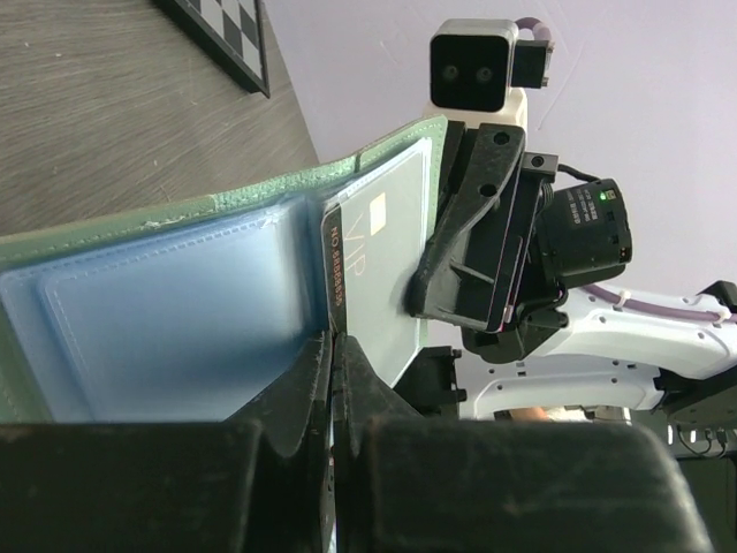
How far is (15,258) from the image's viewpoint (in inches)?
3.45

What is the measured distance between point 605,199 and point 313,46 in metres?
0.503

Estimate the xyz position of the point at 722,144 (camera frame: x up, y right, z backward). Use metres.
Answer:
(0.176, 0.470, -0.687)

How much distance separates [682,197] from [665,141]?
0.293 feet

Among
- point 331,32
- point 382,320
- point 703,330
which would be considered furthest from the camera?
point 331,32

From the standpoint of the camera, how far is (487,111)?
0.273 meters

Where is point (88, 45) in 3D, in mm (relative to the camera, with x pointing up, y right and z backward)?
(151, -183, -311)

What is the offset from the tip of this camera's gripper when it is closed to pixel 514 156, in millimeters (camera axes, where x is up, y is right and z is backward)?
(75, 80, -88)

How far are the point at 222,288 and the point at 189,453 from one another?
0.089m

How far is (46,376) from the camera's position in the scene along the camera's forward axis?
0.317ft

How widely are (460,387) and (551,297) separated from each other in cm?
20.8

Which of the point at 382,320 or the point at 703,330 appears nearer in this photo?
the point at 382,320

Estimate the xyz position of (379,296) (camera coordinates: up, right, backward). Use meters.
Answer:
(-0.007, 0.004, -0.175)

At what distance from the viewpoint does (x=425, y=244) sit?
7.94 inches

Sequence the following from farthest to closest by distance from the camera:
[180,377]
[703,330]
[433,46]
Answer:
1. [703,330]
2. [433,46]
3. [180,377]

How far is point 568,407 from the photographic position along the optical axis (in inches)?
20.27

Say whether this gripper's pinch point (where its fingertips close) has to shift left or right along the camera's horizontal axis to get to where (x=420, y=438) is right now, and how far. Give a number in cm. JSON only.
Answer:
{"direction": "right", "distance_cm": 1.6}

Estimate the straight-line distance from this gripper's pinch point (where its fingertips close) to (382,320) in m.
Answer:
0.038

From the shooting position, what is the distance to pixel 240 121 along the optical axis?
502 millimetres

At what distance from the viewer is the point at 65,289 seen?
0.093 meters

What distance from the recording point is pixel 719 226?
739 millimetres

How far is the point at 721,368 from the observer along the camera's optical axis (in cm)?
44.0

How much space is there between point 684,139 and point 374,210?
2.281 ft

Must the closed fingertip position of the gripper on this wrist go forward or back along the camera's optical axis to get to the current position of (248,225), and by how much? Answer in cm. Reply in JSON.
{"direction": "back", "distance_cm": 3.1}

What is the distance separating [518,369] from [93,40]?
1.505ft

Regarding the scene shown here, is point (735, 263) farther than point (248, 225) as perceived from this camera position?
Yes

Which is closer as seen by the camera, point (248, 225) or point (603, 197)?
point (248, 225)
